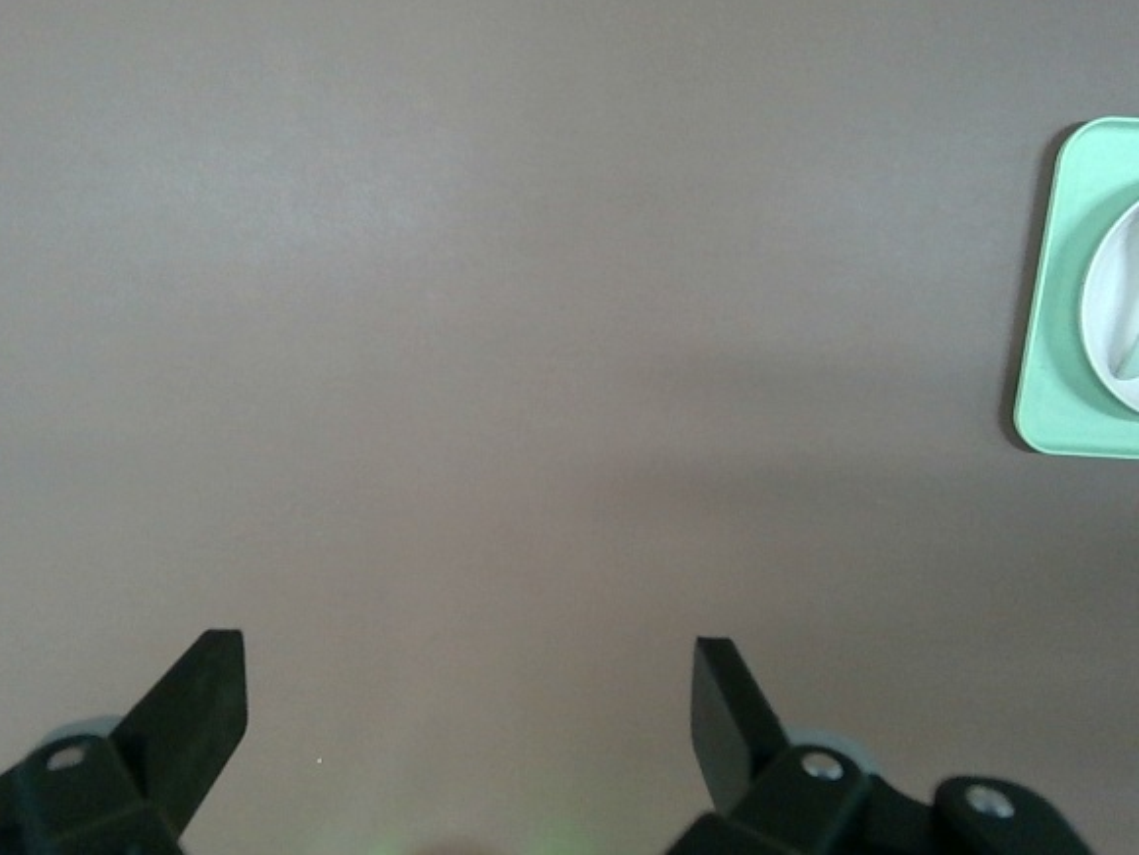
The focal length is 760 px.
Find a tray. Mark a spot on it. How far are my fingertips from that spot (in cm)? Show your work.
Where the fingertips would meet: pixel (470, 680), depth ≈ 16.4 cm
Tray: pixel (1067, 414), depth ≈ 61.9 cm
Ahead = object depth - fingertip depth = 61.9 - 16.4 = 45.5 cm
Right of the fingertips ≈ 46.2 cm
Down from the fingertips ≈ -4.4 cm
Straight-line distance = sqrt(ahead^2 + right^2 + down^2) = sqrt(45.5^2 + 46.2^2 + (-4.4)^2) = 65.0 cm
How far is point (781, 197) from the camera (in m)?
0.603
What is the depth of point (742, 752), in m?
0.116
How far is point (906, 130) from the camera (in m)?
0.593
